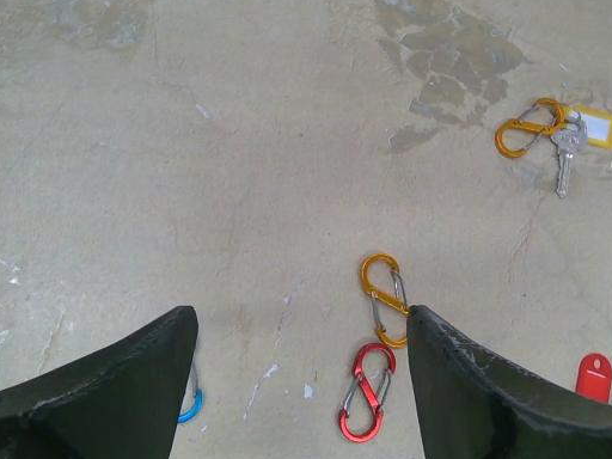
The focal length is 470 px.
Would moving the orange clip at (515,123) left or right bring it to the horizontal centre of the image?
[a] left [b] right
a
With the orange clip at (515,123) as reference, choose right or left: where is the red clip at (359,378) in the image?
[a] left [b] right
a
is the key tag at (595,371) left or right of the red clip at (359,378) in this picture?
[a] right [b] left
a
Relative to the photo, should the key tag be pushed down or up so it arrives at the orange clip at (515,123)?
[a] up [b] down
a
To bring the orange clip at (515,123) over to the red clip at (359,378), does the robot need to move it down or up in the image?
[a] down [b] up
a
